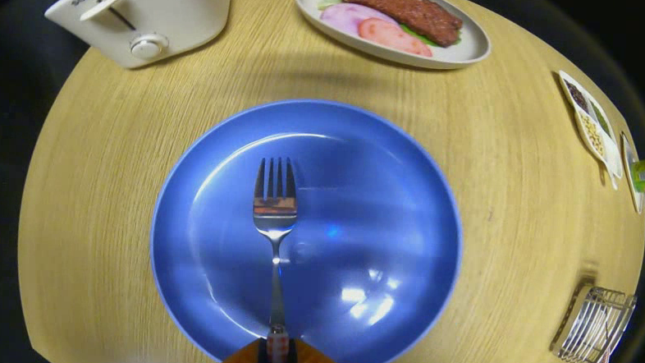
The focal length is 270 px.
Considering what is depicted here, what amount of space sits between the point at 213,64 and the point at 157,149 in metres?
0.108

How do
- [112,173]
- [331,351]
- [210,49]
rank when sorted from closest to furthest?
[331,351]
[112,173]
[210,49]

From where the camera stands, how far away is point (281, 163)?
18.4cm

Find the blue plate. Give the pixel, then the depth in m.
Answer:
(387, 175), 0.186 m

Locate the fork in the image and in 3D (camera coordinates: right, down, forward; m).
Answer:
(275, 213), at (-0.028, 0.021, 0.159)

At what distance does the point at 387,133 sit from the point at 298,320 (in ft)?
0.526

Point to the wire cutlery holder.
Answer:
[595, 328]

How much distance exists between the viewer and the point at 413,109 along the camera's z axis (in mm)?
213

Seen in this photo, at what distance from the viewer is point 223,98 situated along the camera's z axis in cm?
21.3

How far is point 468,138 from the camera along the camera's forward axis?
0.683ft

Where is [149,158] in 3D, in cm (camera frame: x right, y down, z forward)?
(-14.6, -3.0, 19.9)

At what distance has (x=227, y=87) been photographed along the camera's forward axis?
216mm

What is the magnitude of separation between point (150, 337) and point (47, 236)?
7.54 inches

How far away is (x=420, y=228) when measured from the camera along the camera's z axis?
0.579ft

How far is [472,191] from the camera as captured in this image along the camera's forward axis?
7.76 inches

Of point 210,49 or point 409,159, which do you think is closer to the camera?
point 409,159

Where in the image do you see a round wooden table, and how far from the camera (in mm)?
(90, 225), 183 mm

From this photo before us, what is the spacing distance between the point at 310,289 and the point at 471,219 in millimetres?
141

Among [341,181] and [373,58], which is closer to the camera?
[341,181]

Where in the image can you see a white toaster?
[148, 2]

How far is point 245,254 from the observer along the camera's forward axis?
0.572 feet

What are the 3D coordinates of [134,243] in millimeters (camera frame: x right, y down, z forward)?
(-157, 53, 181)
